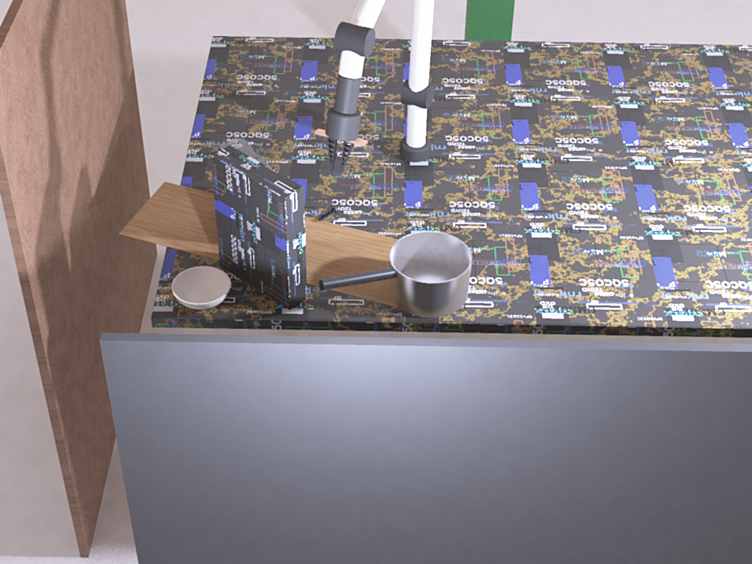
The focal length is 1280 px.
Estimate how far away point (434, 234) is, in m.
2.697
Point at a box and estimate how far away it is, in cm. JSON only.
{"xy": [260, 226], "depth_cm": 256.2}
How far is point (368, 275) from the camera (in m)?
2.566
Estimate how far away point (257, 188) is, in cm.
250.3
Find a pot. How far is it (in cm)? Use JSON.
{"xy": [424, 266], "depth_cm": 275.0}
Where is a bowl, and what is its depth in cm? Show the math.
Location: (201, 287)
Edge pixels: (172, 287), (229, 287)
Apparent span = 229 - 172 = 57 px
True span: about 11.8 cm
Depth = focal length * true span / apparent span = 1280 * 11.8 / 57 = 265.0 cm
